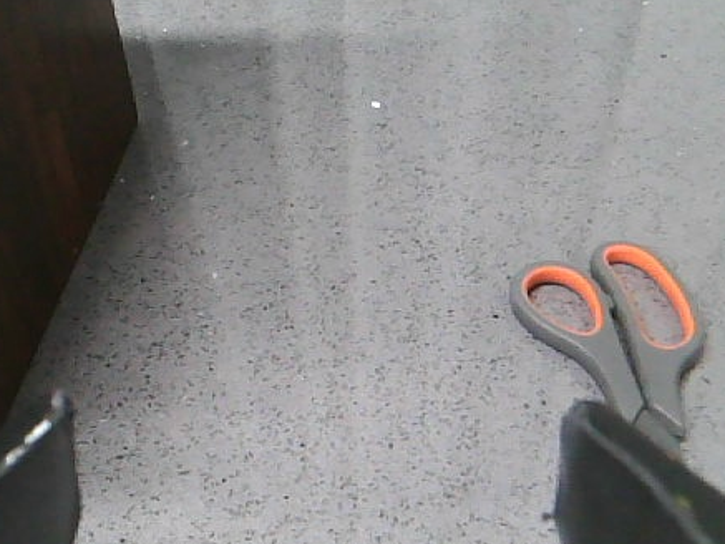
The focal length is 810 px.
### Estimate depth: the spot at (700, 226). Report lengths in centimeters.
Its depth is about 41.6 centimeters.

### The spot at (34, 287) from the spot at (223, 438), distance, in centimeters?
Close to 10.7 centimeters.

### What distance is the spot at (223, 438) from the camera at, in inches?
I'd say 13.0 inches.

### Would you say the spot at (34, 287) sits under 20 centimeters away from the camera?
no

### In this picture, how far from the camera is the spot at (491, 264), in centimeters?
I'd say 39.9 centimeters.

